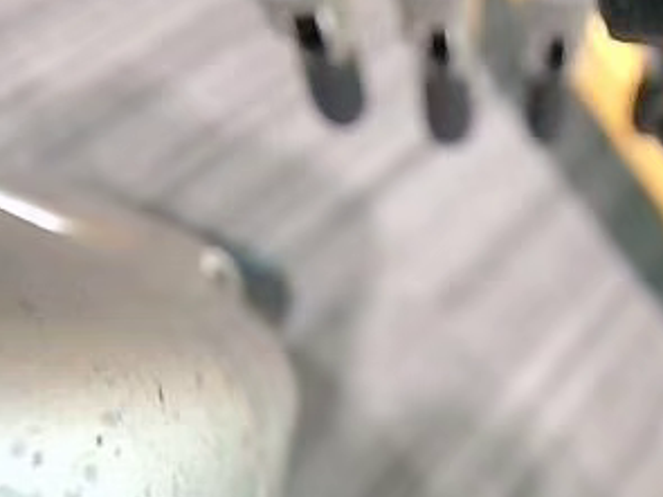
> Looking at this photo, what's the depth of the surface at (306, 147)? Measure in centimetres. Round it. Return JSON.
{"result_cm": 56}
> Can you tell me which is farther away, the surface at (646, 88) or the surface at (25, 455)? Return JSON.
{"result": "surface at (646, 88)"}
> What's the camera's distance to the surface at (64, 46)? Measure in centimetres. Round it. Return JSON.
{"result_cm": 52}
